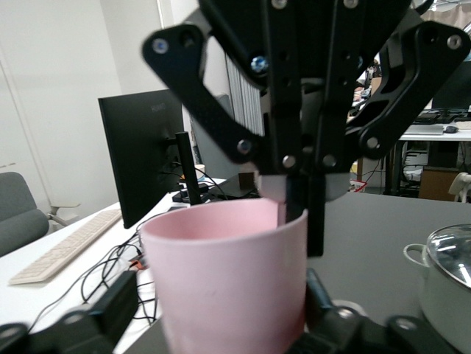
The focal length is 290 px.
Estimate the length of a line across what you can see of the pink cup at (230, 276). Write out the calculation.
Actual span ~ 6.2 cm
Endpoints: (153, 276), (305, 276)
Span in pixels = 305 - 153 = 152 px
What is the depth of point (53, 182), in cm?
208.0
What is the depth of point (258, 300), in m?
0.106
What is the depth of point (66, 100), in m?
2.115
